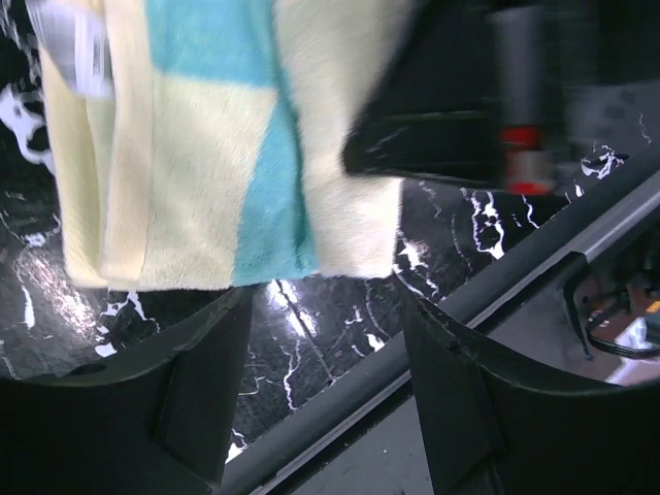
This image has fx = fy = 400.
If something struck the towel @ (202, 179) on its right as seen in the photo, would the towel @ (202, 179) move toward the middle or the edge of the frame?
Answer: The edge.
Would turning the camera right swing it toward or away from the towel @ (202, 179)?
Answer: Away from.
